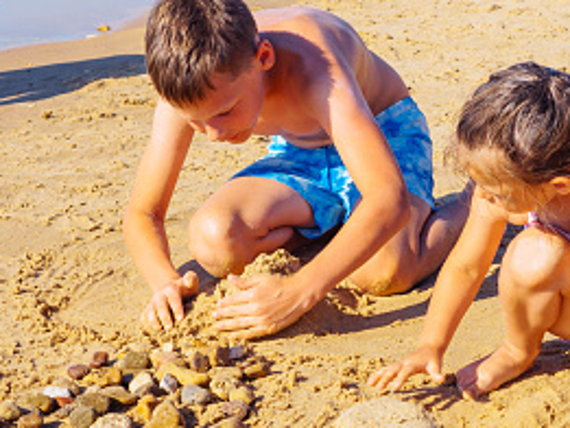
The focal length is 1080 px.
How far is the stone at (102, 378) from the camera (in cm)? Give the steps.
Opposite edges: (83, 380), (122, 375)
True size ≈ 11.0 cm
Apparent size = √((122 - 83)² + (380 - 375)²) = 39 px
Distance = focal length · true size / apparent size = 1080 · 11.0 / 39 = 304.6 cm
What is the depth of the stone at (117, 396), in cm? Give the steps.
Opposite edges: (106, 386), (133, 403)
True size ≈ 8.6 cm
Apparent size = √((133 - 106)² + (403 - 386)²) = 32 px
Distance = focal length · true size / apparent size = 1080 · 8.6 / 32 = 290.2 cm
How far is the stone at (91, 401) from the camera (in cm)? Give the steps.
Opposite edges: (77, 396), (108, 410)
True size ≈ 8.9 cm
Apparent size = √((108 - 77)² + (410 - 396)²) = 34 px
Distance = focal length · true size / apparent size = 1080 · 8.9 / 34 = 282.7 cm
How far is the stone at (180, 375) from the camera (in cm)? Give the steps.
Opposite edges: (158, 367), (208, 383)
True size ≈ 14.6 cm
Apparent size = √((208 - 158)² + (383 - 367)²) = 52 px
Distance = focal length · true size / apparent size = 1080 · 14.6 / 52 = 303.2 cm
